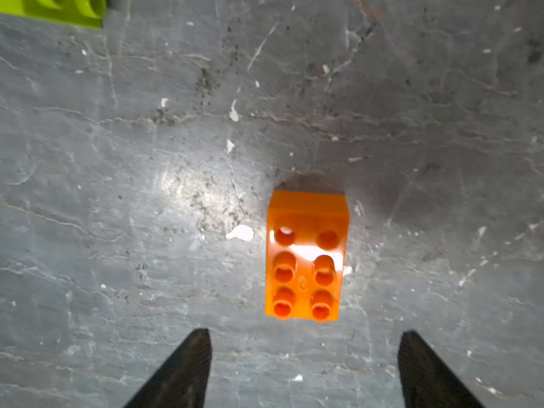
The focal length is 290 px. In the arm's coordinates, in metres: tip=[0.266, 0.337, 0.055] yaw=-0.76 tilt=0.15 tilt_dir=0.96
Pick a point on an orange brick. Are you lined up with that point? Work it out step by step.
Orange brick: at (308, 219)
Where the gripper would land: (313, 298)
Error right in the picture ~ -0.002 m
Error up in the picture ~ 0.031 m
Picture right, in the arm's axes = (cos(yaw), sin(yaw)) = (cos(-0.76), sin(-0.76)) = (0.725, -0.689)
Picture up, in the arm's axes = (-sin(yaw), cos(yaw)) = (0.689, 0.725)
Move = error right * picture right + error up * picture up = -0.002 * (0.725, -0.689) + 0.031 * (0.689, 0.725) = (0.020, 0.024) m
Target = tip + move = (0.266, 0.337) + (0.020, 0.024) = (0.286, 0.361) m
Length of the move = sqrt(0.020**2 + 0.024**2) = 0.031 m
Lined up (within 0.02 m)? 0.031 >= 0.02, so no
